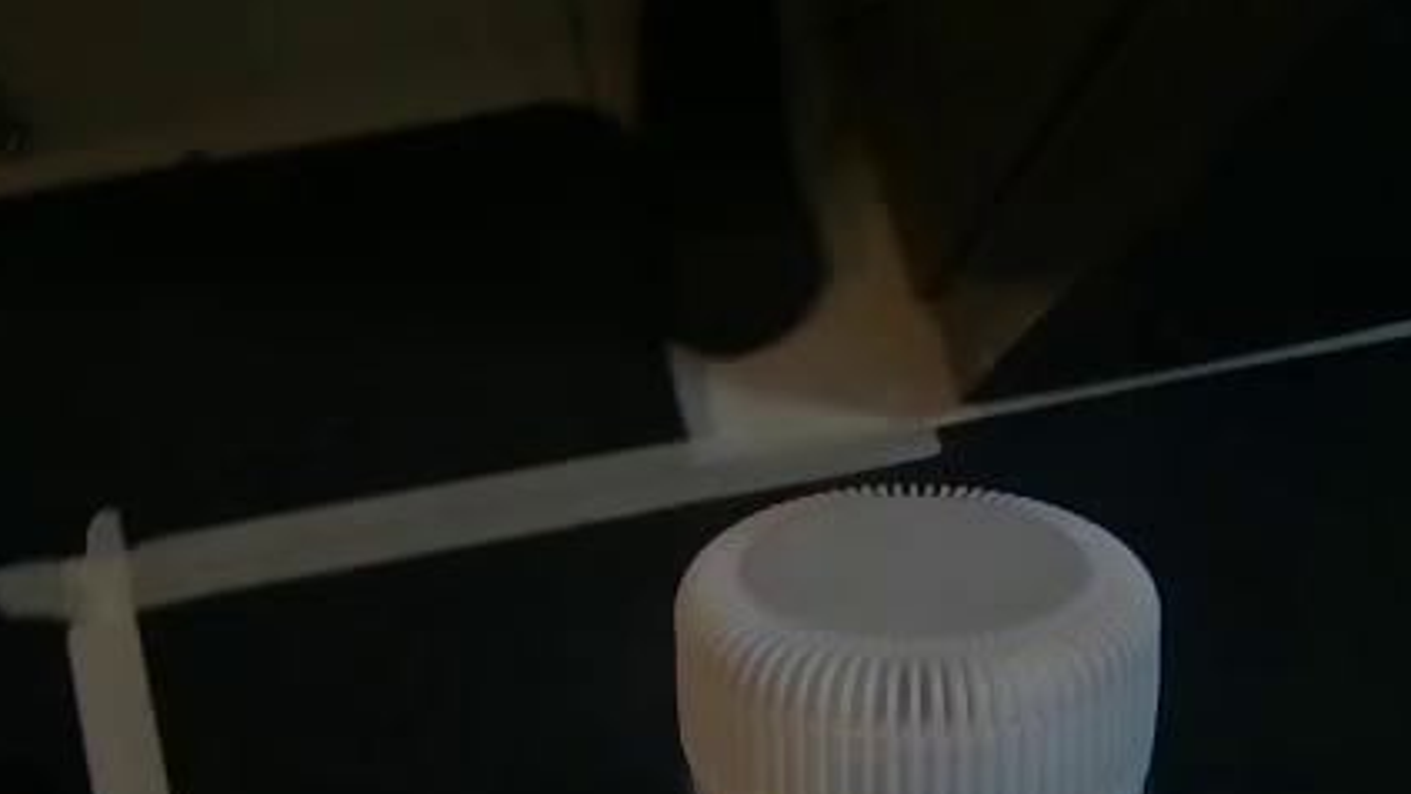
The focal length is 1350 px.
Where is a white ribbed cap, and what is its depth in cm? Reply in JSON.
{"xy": [918, 675], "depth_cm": 6.8}
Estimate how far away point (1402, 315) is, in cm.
62.7
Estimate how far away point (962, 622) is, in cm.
7.2
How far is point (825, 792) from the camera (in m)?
0.071
